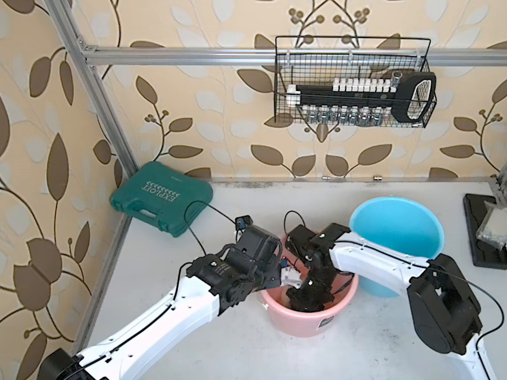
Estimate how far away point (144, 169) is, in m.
1.211
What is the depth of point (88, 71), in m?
0.952
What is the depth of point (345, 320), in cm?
93.3
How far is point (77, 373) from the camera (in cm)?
41.6
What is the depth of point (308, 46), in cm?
93.0
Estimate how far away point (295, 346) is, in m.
0.897
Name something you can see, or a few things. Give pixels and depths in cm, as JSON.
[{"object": "black tray with plastic bag", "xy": [490, 225], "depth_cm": 104.0}, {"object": "black socket set holder", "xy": [410, 96], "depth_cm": 85.3}, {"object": "green plastic tool case", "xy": [166, 194], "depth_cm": 112.3}]
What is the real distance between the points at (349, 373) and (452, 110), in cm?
74.5
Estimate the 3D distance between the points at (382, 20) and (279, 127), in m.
0.389
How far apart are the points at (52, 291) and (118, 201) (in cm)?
33.0
